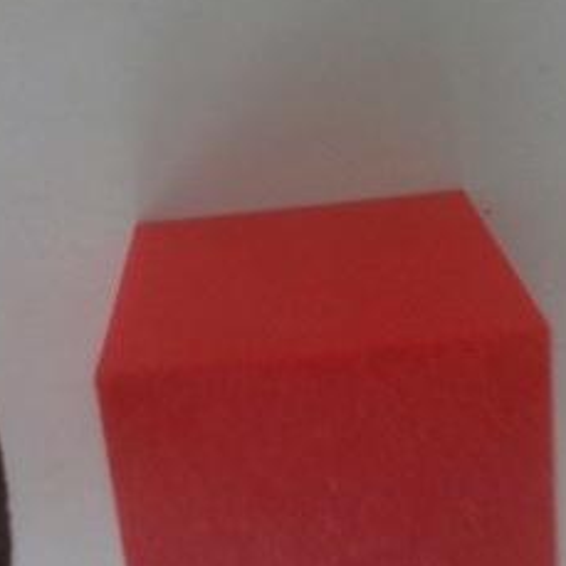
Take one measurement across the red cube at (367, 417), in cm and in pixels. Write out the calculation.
True size ~ 4.8 cm
Edges: (103, 426), (550, 411)
Apparent size = sqrt((550 - 103)**2 + (426 - 411)**2) = 447 px
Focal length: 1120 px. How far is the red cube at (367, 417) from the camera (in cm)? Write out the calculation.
Distance = focal length * true size / apparent size = 1120 * 4.8 / 447 = 12.0 cm
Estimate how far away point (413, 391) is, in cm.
12.1
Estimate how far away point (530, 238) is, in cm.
16.9
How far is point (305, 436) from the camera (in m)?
0.121
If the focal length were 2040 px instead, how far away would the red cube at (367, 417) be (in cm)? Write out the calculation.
Distance = focal length * true size / apparent size = 2040 * 4.8 / 447 = 21.9 cm
